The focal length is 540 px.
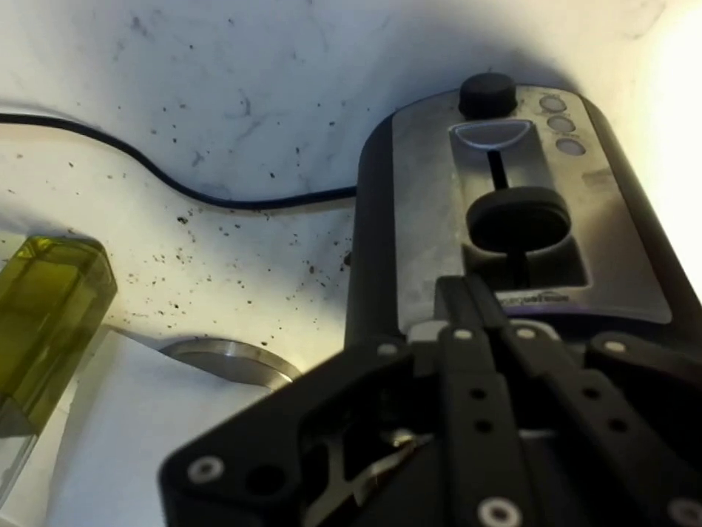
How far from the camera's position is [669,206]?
0.356 metres

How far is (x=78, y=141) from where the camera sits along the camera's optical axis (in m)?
0.357

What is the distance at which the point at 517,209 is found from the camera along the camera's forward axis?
7.43 inches

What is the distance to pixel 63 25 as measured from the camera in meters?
0.308

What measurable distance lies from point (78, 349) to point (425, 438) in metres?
0.347

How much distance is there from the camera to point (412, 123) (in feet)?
0.938

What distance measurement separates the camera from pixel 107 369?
0.459 m

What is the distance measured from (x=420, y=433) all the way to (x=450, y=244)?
0.098m

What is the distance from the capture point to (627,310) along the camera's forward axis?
175mm

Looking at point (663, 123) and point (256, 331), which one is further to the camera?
point (256, 331)

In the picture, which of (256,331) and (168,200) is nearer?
(168,200)

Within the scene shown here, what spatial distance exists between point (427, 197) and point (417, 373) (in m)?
0.128

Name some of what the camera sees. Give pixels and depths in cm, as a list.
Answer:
- black dial (487, 95): 26.4 cm

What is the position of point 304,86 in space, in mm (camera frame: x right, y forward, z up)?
(-27, 320, 104)

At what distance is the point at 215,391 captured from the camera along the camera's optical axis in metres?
0.478

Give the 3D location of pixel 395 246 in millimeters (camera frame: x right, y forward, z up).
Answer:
(18, 222, 7)

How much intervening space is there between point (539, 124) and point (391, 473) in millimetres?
218

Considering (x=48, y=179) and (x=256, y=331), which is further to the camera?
(x=256, y=331)
